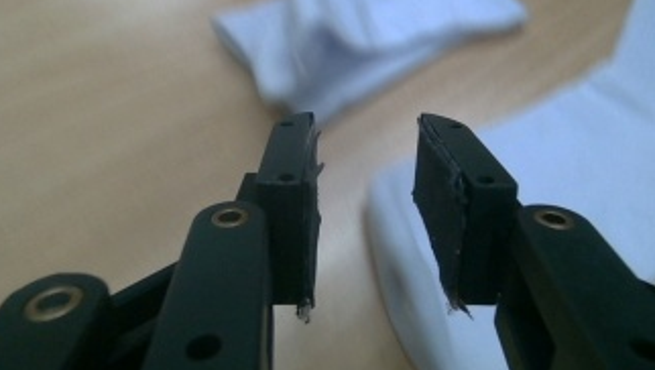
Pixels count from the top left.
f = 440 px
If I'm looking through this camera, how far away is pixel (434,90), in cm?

Depth: 19.5 centimeters.

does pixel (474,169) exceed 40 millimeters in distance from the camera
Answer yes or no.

yes

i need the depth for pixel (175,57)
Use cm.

About 19.9 centimeters.

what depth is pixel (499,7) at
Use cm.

Approximately 20.8 centimeters.

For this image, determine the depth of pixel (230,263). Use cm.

6.6 centimeters from the camera.

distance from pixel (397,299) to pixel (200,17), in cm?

Estimated: 15.8 centimeters.

